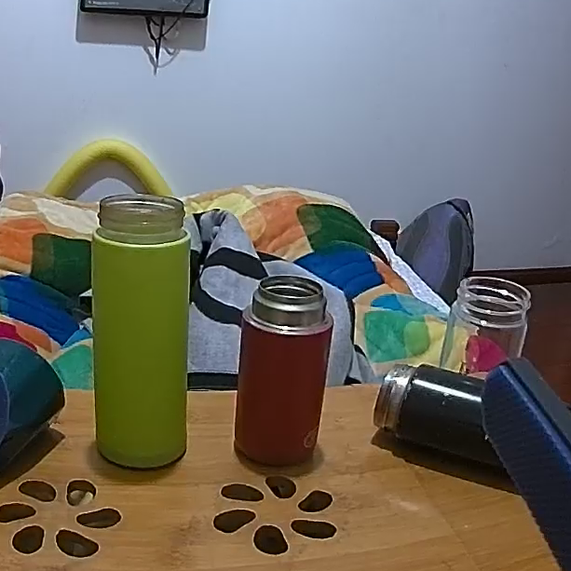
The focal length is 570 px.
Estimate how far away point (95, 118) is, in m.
1.85
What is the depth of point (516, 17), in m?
2.04
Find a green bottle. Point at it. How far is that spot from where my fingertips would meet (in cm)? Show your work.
Where the fingertips would meet: at (246, 351), depth ≈ 13.1 cm
Green bottle: at (140, 249), depth ≈ 33.4 cm
Forward = object depth − fingertip depth = 33.4 − 13.1 = 20.3 cm
Right of the fingertips ≈ -6.3 cm
Down from the fingertips ≈ -0.7 cm
Straight-line distance = √(forward² + right² + down²) = √(20.3² + (-6.3)² + (-0.7)²) = 21.3 cm
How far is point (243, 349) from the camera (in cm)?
37.7
